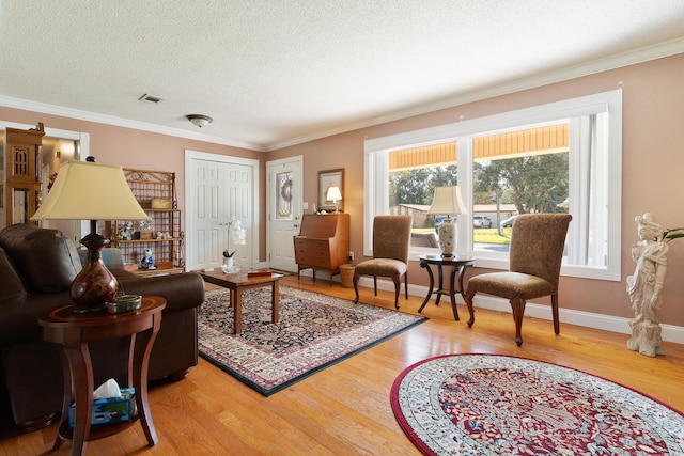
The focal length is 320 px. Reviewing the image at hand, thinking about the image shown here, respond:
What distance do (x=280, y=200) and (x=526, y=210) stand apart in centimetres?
421

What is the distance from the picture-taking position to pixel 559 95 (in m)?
3.12

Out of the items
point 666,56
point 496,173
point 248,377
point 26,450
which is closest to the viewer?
point 26,450

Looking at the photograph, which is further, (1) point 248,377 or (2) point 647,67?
(2) point 647,67

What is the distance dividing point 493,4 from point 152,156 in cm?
480

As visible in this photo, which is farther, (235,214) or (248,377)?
(235,214)

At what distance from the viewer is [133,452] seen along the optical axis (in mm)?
1373

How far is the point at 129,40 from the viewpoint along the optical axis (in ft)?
8.34

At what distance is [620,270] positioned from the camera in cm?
281

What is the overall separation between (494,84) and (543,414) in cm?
309

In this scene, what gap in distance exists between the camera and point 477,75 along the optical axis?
3.17 metres

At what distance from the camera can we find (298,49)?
2.69 metres

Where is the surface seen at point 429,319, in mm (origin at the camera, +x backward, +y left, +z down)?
(-3145, -849, 896)

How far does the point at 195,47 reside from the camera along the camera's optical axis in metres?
2.66

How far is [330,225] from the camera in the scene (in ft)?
15.7

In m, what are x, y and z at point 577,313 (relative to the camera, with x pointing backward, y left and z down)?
(-3.01, -2.20, 0.80)

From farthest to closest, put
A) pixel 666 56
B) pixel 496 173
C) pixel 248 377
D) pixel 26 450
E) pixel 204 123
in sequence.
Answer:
1. pixel 204 123
2. pixel 496 173
3. pixel 666 56
4. pixel 248 377
5. pixel 26 450

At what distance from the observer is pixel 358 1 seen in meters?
2.11

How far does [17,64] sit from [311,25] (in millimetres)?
2806

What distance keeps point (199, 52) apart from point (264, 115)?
5.60 feet

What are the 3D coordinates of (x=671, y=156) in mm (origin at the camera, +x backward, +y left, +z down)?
(-2590, -2646, -575)

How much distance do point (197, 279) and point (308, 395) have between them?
0.95 meters

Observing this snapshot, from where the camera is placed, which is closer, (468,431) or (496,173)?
(468,431)
